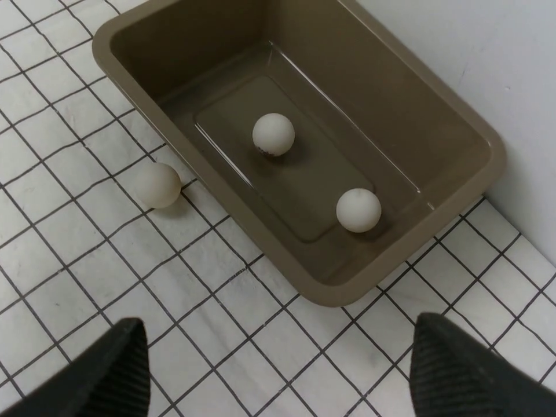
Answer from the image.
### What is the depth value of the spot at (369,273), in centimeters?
The depth is 37.7 centimeters.

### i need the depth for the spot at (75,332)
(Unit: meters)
It's about 0.411 meters away.

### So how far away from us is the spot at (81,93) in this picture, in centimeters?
The spot at (81,93) sits about 50.8 centimeters away.

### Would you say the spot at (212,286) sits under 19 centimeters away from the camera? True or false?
False.

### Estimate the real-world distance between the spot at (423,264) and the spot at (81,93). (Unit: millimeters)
Looks like 364 millimeters.

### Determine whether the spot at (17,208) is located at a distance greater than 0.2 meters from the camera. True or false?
True.

